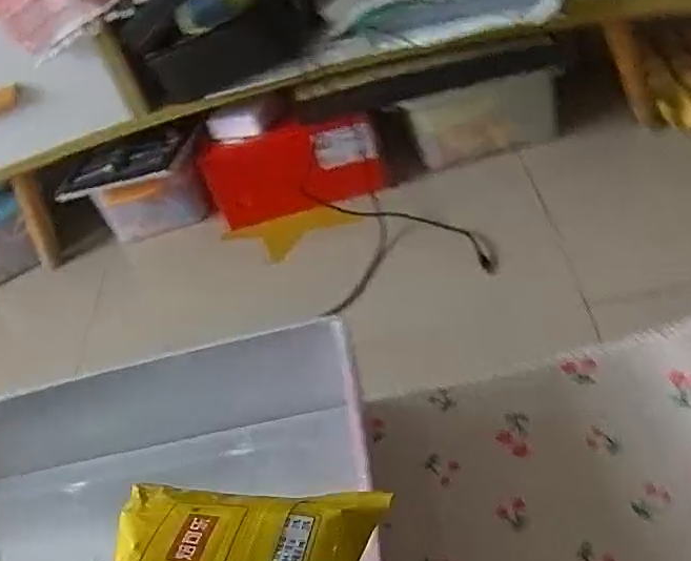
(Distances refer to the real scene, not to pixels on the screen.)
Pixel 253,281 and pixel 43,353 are 29.4 cm apart.
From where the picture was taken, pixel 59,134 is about 96.1 cm away.
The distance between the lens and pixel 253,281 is 96.4 cm.
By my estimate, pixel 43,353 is 97.1 cm from the camera.
